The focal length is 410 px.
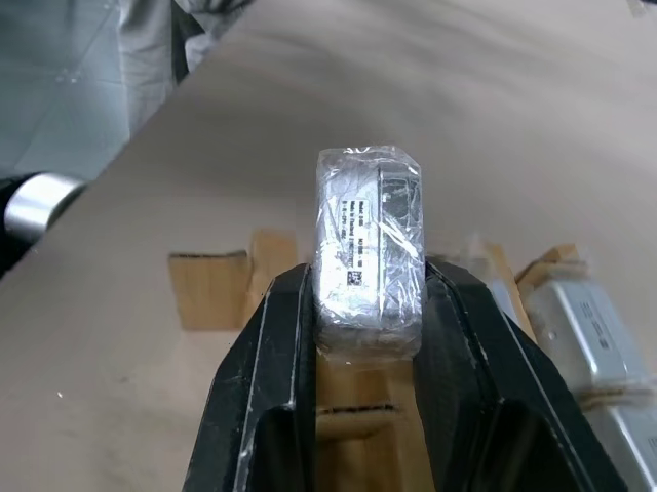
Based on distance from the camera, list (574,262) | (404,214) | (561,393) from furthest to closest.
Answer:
1. (574,262)
2. (404,214)
3. (561,393)

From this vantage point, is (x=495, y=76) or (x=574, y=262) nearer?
(x=574, y=262)

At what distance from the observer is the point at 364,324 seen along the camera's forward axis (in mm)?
77

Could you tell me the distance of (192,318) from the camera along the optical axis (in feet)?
0.481

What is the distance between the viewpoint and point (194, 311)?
14.4 centimetres

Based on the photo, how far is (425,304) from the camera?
0.082 meters

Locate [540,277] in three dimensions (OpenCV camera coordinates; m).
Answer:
(0.083, 0.013, 0.154)

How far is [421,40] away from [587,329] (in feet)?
0.891

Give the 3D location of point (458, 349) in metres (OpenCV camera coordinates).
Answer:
(0.023, 0.018, 0.067)

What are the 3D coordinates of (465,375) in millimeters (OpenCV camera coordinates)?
(22, 21, 63)

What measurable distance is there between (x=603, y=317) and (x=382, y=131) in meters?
0.156

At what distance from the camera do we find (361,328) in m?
0.077

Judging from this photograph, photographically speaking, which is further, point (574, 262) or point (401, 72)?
point (401, 72)

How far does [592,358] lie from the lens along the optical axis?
0.132m

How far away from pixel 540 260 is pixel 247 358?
14.0 centimetres

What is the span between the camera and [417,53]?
0.312m

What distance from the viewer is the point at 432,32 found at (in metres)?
0.339

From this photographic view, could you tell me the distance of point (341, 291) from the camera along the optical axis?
8.0cm

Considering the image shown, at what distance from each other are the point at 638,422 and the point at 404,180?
0.359 feet

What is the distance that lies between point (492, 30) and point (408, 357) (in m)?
0.379

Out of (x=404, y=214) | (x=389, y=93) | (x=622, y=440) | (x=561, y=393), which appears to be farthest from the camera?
(x=389, y=93)

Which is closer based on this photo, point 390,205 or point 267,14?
point 390,205

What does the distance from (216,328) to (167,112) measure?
5.61 inches
